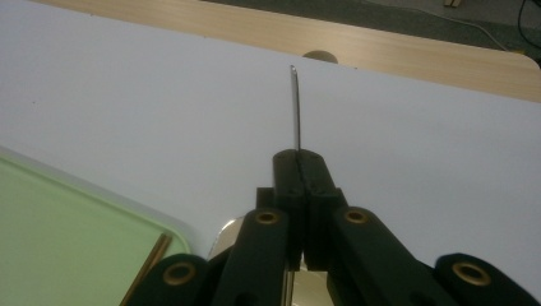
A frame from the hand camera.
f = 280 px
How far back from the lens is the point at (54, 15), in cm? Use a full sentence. The estimated depth of the point at (54, 15) from the camera is 43.1 centimeters.
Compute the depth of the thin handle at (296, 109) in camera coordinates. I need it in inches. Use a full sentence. The estimated depth of the thin handle at (296, 109) from the camera is 11.4 inches.
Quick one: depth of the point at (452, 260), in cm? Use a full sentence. The estimated depth of the point at (452, 260) from the camera is 5.7 centimeters.
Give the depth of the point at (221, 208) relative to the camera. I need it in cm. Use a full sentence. The camera sees the point at (221, 208) at a depth of 25.2 centimeters.
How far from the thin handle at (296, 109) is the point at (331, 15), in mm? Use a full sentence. The distance separating the point at (331, 15) and the thin handle at (296, 109) is roughly 1325 millimeters.
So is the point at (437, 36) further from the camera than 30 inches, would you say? Yes.
